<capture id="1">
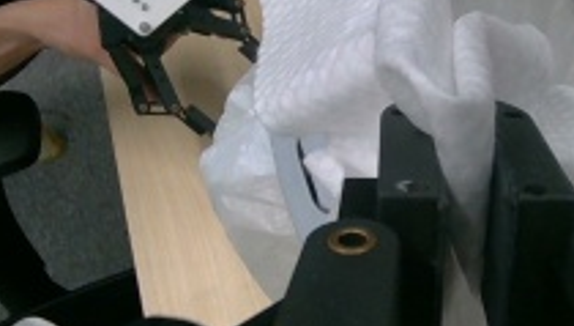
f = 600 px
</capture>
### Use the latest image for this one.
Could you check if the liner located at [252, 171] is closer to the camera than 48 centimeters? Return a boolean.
true

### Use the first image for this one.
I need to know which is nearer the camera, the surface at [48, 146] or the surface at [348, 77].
surface at [348, 77]

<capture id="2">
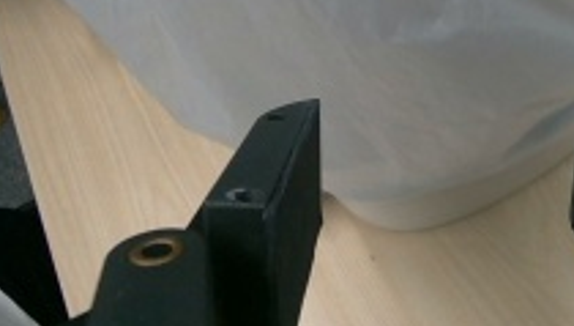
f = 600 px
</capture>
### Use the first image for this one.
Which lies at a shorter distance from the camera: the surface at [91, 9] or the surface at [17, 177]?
surface at [91, 9]

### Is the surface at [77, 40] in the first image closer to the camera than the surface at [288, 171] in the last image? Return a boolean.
false

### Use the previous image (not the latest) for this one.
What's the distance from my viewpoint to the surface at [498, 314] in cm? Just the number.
7.9

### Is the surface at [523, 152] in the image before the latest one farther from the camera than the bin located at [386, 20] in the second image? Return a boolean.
false

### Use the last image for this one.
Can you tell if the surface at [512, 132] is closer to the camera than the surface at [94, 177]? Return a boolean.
true

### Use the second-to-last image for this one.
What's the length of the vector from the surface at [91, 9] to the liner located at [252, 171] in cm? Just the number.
29.8

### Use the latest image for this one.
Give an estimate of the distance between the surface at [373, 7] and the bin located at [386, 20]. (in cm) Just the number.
0.5

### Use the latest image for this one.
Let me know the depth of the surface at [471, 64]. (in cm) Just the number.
14.7

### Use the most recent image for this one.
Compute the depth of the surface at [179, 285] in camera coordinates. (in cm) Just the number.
6.5

